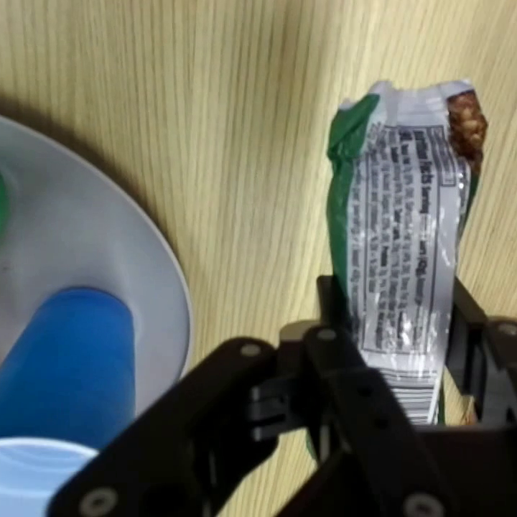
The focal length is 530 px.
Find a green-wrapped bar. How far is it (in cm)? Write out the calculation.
Pixel: (398, 215)
Edge pixels: (330, 241), (458, 253)
Apparent size = √((458 − 330)² + (253 − 241)²) = 129 px
Real size ≈ 3.3 cm
Depth = focal length × real size ÷ apparent size = 530 × 3.3 ÷ 129 = 13.6 cm
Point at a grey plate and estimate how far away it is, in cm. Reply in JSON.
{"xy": [64, 209], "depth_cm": 28.3}
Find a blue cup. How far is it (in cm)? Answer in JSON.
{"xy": [51, 360], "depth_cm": 24.4}
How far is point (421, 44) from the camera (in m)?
0.259
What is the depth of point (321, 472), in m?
0.088
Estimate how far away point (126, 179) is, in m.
0.284
